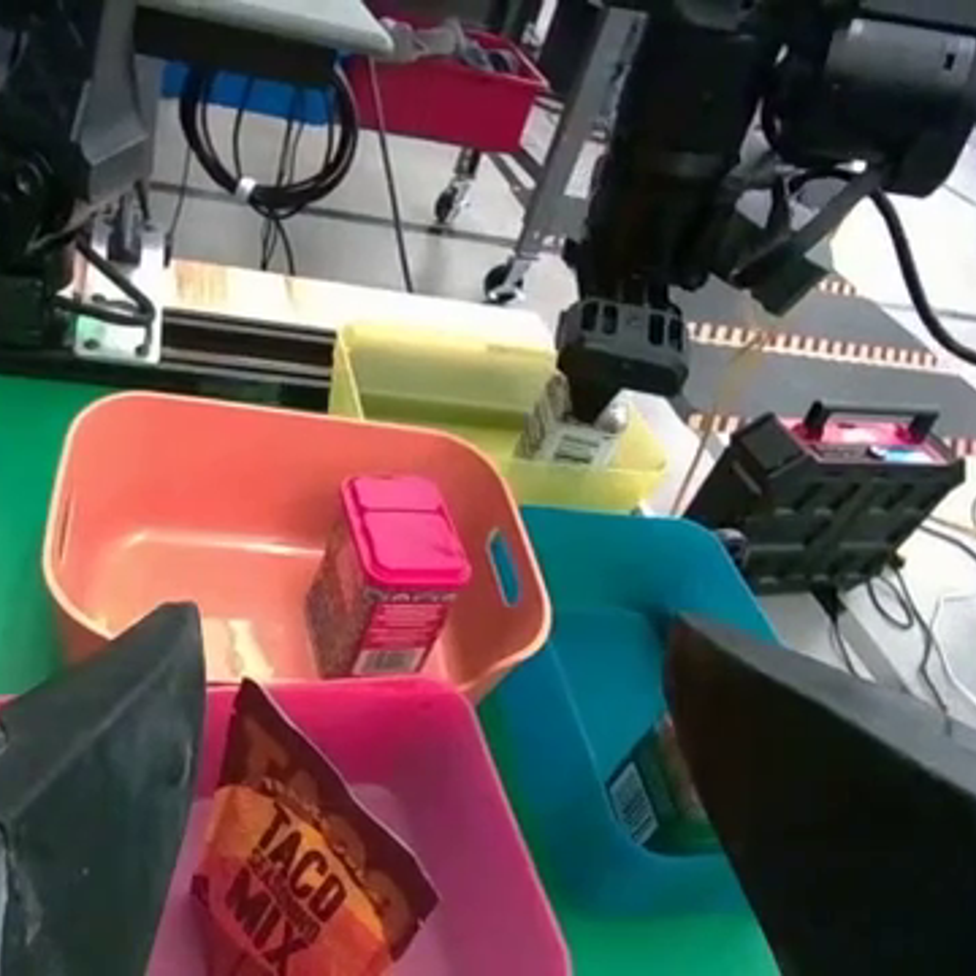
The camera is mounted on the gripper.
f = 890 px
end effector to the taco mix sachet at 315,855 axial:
10.8 centimeters
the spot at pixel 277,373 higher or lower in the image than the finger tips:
Higher
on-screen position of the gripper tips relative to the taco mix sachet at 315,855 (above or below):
Above
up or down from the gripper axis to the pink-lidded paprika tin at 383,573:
Down
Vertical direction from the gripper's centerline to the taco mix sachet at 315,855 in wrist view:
Down
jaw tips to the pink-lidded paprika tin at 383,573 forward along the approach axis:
23.2 centimeters
